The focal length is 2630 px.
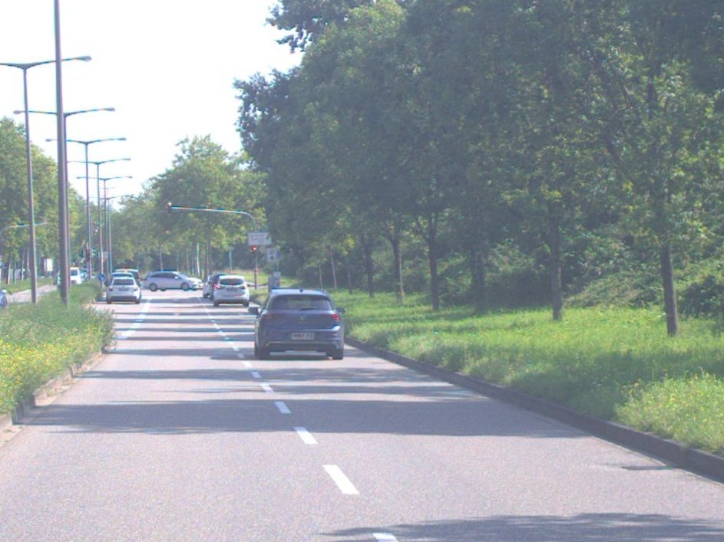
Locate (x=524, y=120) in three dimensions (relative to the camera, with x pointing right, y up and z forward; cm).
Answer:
(277, 254, 4491)

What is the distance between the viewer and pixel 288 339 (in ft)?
173

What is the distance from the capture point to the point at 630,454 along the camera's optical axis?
24267 mm

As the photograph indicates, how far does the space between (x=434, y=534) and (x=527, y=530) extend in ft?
2.22

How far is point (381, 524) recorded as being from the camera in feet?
55.3

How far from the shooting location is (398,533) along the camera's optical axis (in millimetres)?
16349

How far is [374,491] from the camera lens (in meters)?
19.5

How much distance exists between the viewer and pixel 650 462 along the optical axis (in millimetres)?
23073

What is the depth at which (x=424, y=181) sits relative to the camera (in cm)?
7310

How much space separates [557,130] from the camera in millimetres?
49435

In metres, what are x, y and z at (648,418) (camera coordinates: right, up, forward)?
(2.81, -1.44, 25.92)

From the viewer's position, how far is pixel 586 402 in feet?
99.9

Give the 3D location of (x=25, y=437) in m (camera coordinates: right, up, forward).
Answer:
(-3.33, -1.64, 25.96)

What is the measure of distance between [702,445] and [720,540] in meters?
6.38
